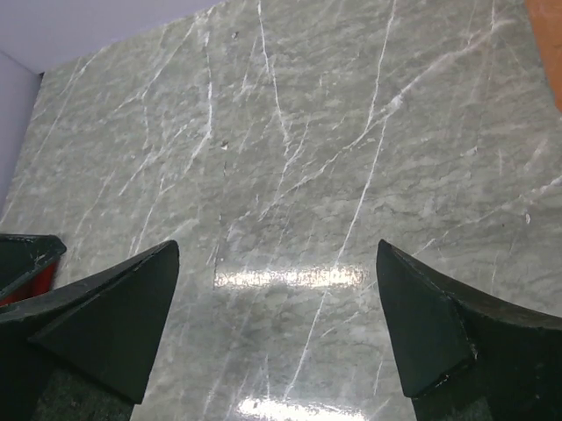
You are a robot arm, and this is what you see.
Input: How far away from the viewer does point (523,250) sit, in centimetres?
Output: It's about 31.0 centimetres away.
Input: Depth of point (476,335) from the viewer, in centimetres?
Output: Somewhere near 7.1 centimetres.
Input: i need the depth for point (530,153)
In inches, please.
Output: Depth: 13.1 inches.
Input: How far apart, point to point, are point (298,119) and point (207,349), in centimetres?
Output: I get 30.5 centimetres.
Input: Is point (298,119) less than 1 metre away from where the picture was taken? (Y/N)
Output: Y
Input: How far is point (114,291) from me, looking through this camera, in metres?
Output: Roughly 0.098 metres from the viewpoint.
